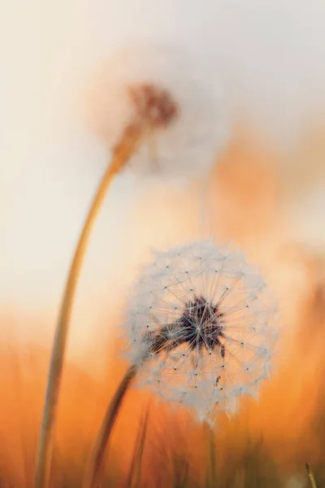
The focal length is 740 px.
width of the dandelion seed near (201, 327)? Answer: 4.0cm
